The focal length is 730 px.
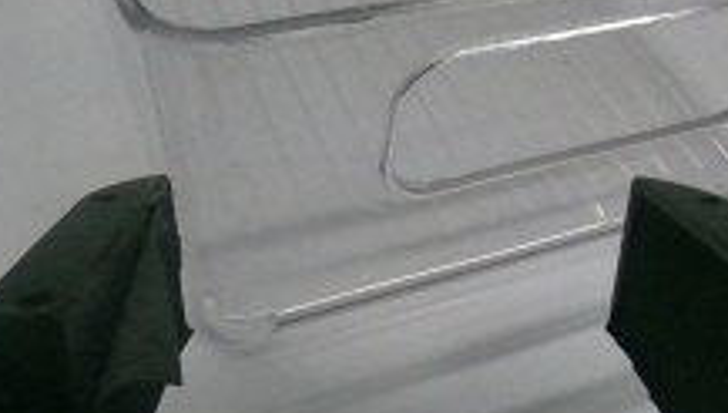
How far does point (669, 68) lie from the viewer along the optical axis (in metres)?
0.226

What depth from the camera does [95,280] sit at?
0.078 metres

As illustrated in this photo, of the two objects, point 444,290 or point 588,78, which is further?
point 588,78

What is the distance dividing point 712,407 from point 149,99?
0.517 ft

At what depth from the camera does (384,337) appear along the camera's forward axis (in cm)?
16.0

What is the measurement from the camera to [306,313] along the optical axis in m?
0.161

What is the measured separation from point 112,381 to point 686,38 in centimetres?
21.6

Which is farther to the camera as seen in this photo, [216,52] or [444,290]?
[444,290]

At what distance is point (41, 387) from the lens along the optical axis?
0.237ft

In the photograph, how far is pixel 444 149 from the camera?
0.195 m

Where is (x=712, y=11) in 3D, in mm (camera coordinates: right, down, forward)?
(59, -33, 126)

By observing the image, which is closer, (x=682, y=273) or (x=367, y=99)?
(x=682, y=273)

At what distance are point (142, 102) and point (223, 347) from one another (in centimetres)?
7.7

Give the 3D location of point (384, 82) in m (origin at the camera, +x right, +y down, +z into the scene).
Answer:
(0.003, -0.018, 0.111)

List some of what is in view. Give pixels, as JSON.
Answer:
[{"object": "clear plastic tray", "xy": [595, 92]}]

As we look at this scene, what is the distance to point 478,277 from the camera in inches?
6.76

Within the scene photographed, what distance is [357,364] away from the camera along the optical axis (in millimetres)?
155
